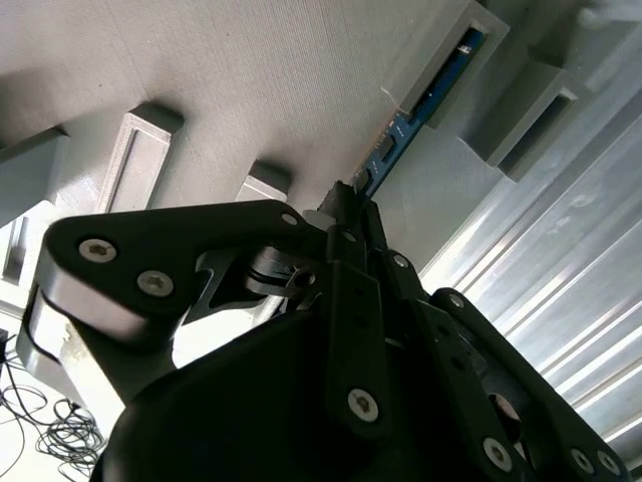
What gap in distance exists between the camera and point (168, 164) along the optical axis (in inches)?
6.28

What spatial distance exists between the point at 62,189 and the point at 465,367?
171 millimetres

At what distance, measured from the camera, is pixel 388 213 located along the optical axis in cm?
17.1

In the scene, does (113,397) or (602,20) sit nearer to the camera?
(113,397)

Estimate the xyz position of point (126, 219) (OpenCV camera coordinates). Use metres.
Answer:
(-0.043, -0.004, 0.089)

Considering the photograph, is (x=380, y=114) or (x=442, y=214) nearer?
(x=380, y=114)

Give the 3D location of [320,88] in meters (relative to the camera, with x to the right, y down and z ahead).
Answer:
(0.000, -0.054, 0.144)

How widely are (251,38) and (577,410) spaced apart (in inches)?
10.78

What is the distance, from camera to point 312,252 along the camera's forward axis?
0.117 meters

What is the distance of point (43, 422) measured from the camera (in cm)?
144.8

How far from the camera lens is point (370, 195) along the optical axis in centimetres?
15.1

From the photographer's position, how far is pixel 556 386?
231mm

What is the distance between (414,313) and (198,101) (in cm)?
10.9

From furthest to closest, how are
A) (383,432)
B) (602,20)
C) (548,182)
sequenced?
(548,182) → (602,20) → (383,432)

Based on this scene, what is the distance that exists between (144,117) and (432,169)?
110mm

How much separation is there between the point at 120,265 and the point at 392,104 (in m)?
0.110

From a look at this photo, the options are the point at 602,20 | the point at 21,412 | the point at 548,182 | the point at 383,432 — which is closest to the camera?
the point at 383,432

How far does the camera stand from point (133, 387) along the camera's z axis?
0.068m

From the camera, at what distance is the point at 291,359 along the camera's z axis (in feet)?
0.251

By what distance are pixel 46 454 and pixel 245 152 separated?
1937mm

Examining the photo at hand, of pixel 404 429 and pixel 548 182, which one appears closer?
pixel 404 429

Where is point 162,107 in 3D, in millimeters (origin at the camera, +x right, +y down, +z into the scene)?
(-59, -49, 148)

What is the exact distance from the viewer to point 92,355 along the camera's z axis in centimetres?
7.0
